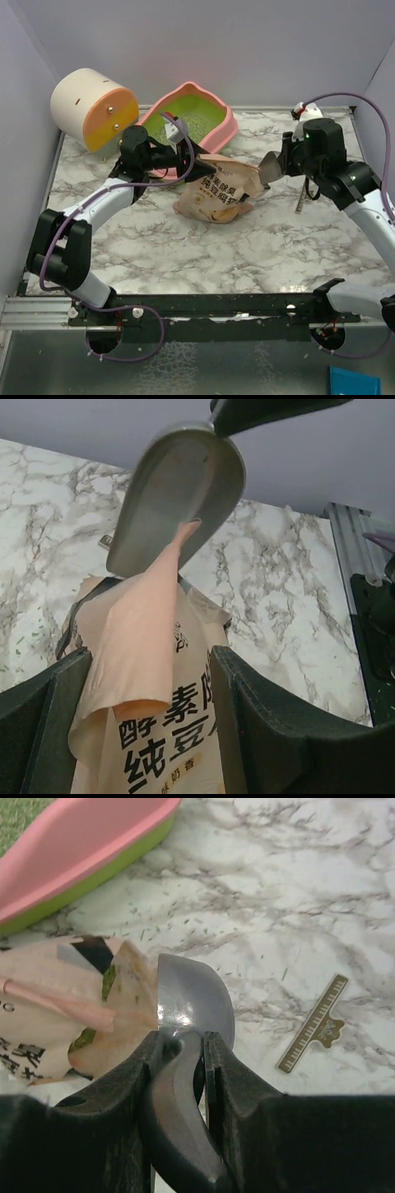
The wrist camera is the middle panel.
Need depth of the bag at (166, 754) from the camera.
A: 0.123 m
B: 0.205 m
C: 0.340 m
B
